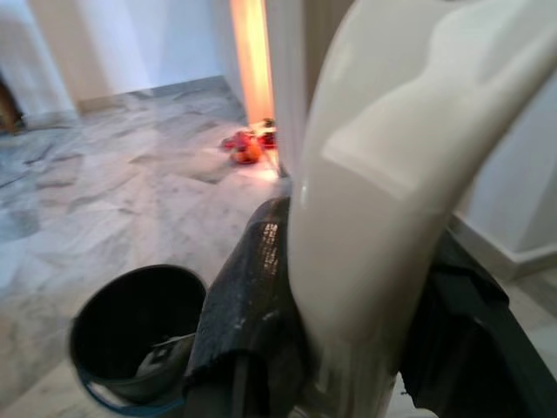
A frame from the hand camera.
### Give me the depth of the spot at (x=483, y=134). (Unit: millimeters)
66mm

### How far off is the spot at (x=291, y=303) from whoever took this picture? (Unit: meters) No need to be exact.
0.06m

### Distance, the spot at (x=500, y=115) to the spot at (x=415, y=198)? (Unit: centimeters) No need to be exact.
2cm

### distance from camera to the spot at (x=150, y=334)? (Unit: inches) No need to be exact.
35in

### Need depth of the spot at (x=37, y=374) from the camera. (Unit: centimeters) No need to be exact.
90cm

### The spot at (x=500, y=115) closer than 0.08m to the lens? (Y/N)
Y

